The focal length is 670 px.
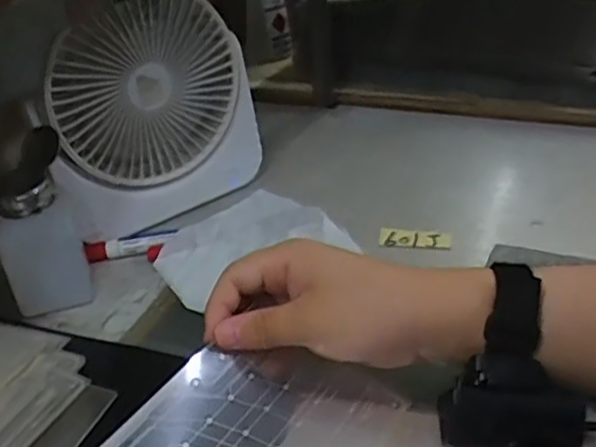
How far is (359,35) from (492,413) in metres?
0.590

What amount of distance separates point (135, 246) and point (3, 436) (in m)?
0.208

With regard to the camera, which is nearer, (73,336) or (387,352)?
(387,352)

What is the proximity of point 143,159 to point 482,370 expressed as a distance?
1.128 feet

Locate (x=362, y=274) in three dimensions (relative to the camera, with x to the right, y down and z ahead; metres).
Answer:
(0.036, 0.028, 0.369)

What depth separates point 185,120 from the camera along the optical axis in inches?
22.84

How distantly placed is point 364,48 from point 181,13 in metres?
0.383

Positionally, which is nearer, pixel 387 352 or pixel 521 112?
pixel 387 352

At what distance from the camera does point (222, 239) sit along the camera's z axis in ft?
1.745

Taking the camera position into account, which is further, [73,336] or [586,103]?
[586,103]

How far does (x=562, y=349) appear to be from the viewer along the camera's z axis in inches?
14.12

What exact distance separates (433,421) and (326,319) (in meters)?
0.084

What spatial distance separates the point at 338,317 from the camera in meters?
0.372

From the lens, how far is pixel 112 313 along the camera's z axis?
499mm

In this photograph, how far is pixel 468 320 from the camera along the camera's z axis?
1.195 ft

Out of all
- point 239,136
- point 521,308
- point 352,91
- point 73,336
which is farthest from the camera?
point 352,91

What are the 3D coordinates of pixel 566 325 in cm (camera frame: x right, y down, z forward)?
(14.4, 5.4, 36.0)

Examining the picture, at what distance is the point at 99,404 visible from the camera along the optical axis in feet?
1.381

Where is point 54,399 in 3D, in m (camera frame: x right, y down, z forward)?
(-0.144, 0.104, 0.393)

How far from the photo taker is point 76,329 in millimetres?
489

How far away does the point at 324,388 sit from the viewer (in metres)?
0.405

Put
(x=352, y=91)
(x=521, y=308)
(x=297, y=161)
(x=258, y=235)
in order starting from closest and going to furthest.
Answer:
1. (x=521, y=308)
2. (x=258, y=235)
3. (x=297, y=161)
4. (x=352, y=91)

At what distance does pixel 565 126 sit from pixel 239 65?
344 millimetres
